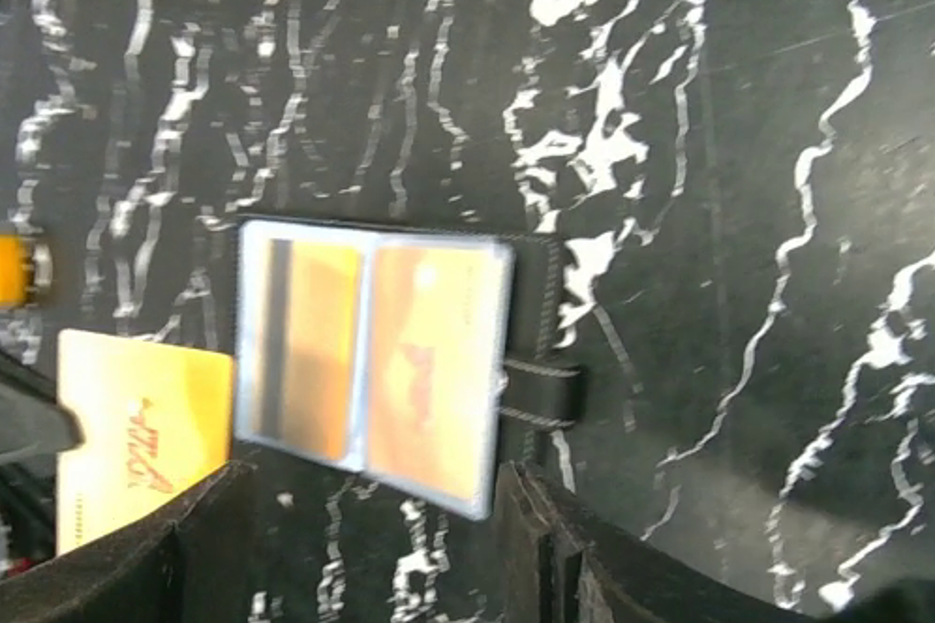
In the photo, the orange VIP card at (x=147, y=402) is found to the left of the gripper.
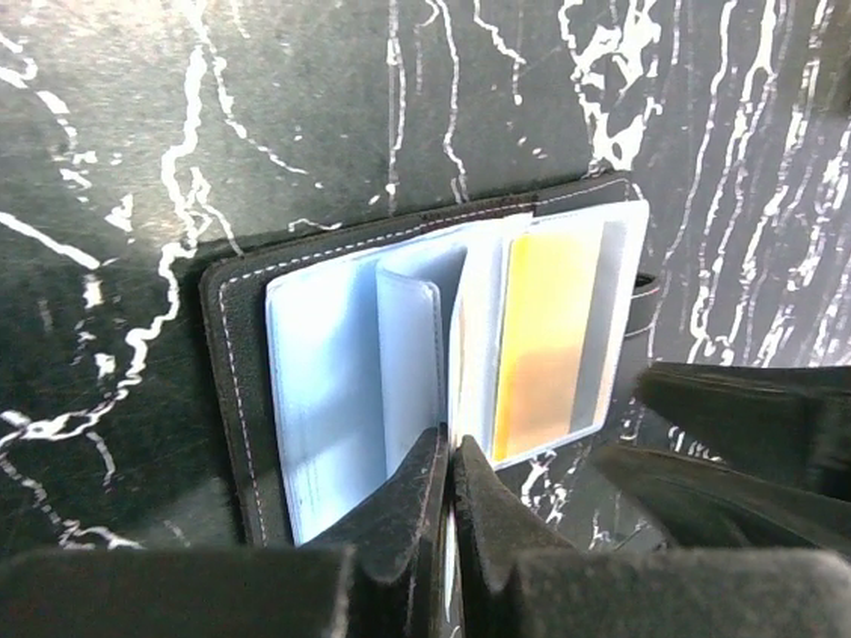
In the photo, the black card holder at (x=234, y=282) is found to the left of the gripper.
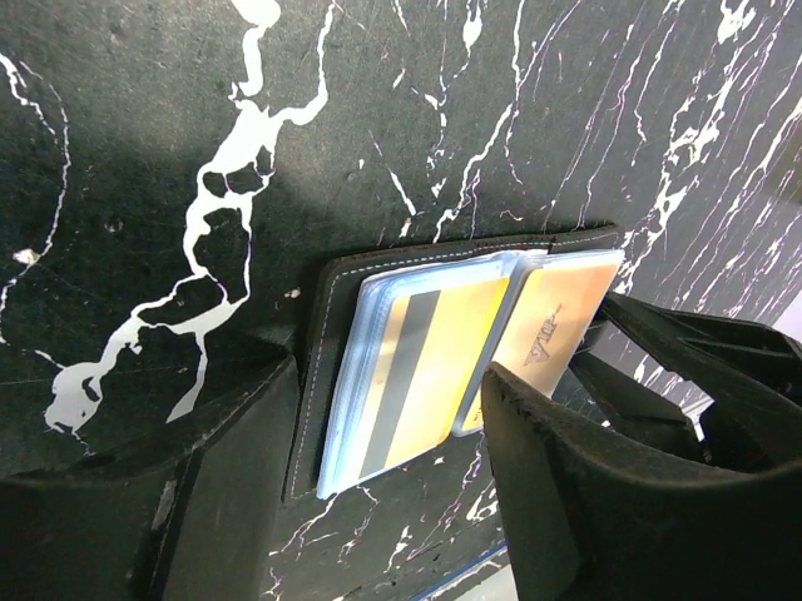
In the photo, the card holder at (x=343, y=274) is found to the left of the gripper.
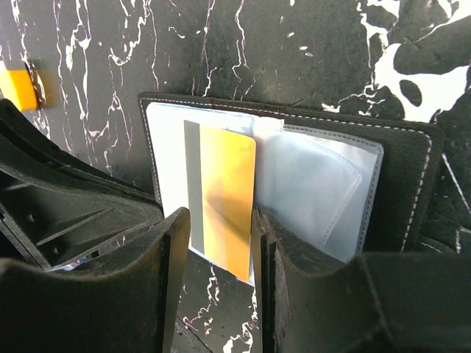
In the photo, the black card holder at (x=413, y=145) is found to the right of the gripper.
